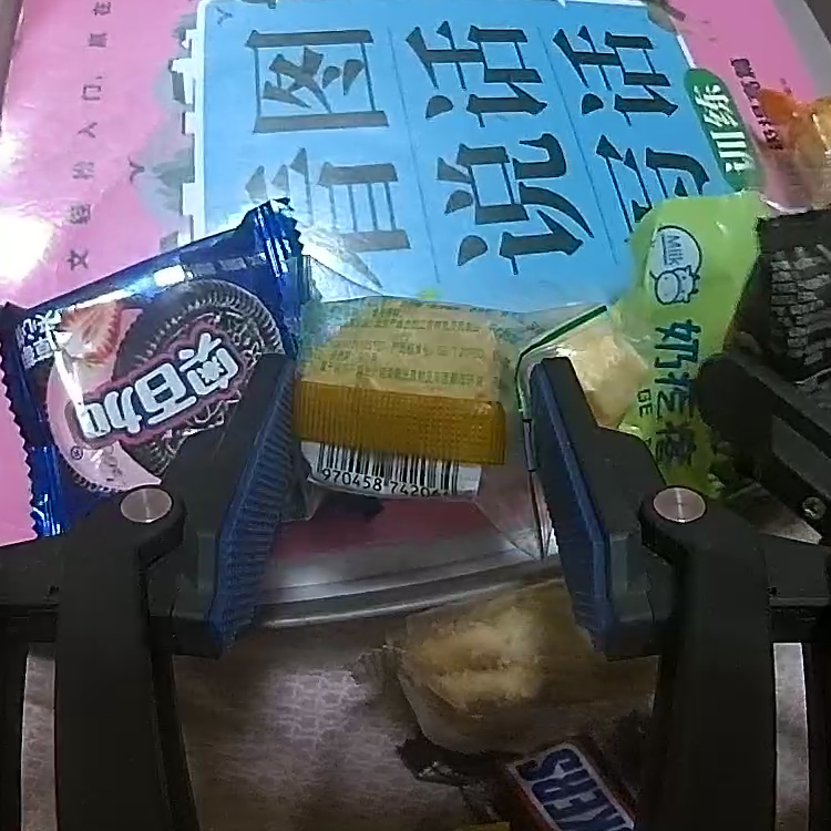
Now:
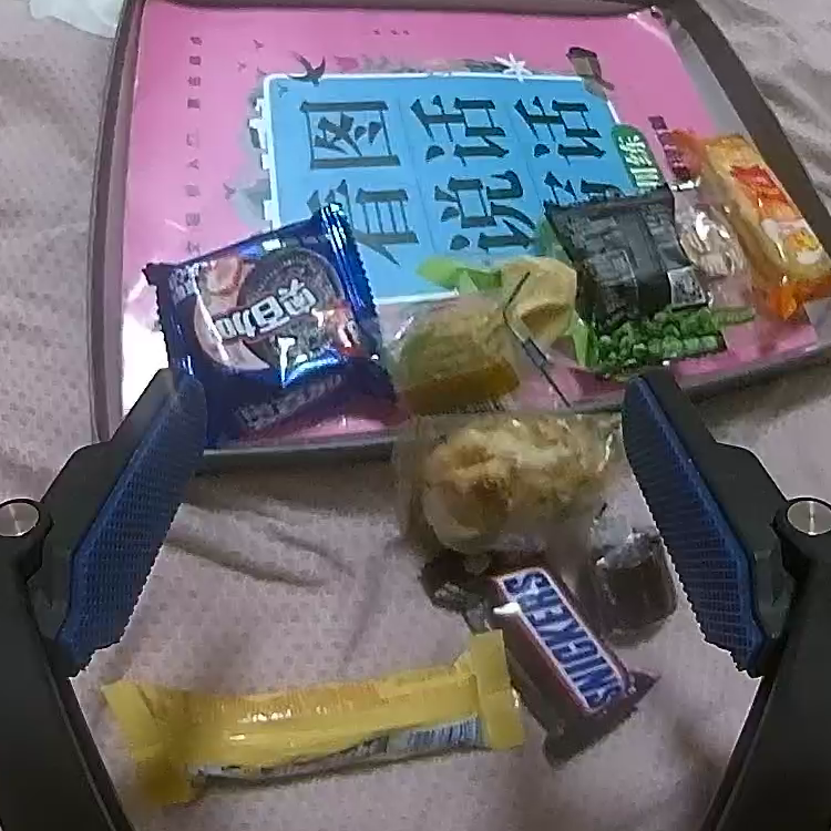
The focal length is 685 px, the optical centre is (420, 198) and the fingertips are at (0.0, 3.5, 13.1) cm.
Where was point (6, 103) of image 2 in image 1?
out of view
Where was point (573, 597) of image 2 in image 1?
[613, 777]
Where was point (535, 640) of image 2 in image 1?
out of view
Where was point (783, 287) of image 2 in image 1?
out of view
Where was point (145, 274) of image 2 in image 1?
out of view
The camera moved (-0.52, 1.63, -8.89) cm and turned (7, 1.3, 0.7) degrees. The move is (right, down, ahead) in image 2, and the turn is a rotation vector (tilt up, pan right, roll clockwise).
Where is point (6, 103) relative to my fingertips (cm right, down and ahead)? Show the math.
In image 1: out of view, so can't triangulate
Depth ≈ 24.3 cm
Right of the camera ≈ -17.1 cm
Down from the camera ≈ -3.9 cm
Offset = (right, down, depth) - fingertips = (-17.1, -3.9, 24.3) - (0.0, 3.5, 13.1) = (-17.1, -7.4, 11.2) cm
Between the fingers? no
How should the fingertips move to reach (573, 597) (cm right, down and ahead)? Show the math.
In image 1: (613, 777)
Lens distortion: too large to triangulate
Depth ≈ 18.2 cm
Right of the camera ≈ 4.7 cm
Down from the camera ≈ 12.3 cm
Offset = (right, down, depth) - fingertips = (4.7, 12.3, 18.2) - (0.0, 3.5, 13.1) = (4.7, 8.8, 5.1) cm
Between the fingers? no
